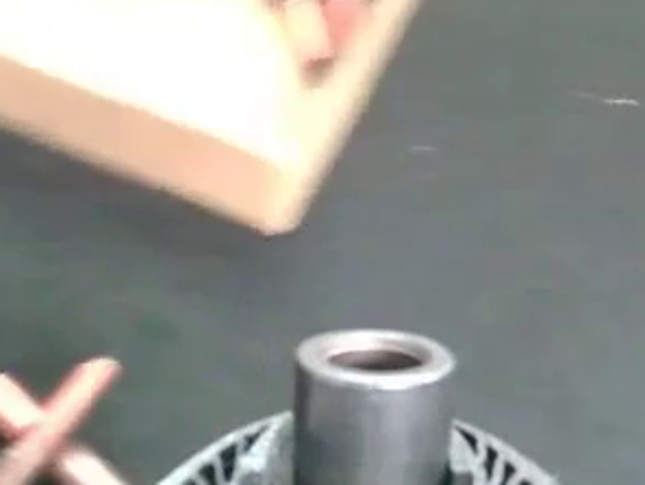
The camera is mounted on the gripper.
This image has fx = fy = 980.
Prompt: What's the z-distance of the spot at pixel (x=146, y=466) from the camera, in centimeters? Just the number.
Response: 28.4

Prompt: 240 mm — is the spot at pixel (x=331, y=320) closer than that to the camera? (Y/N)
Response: N.

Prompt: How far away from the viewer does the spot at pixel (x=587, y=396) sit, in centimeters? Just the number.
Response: 30.7

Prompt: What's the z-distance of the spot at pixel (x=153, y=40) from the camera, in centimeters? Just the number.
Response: 37.4

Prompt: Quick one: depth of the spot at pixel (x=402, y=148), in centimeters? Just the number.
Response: 35.9

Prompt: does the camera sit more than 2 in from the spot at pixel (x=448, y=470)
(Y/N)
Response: Y.

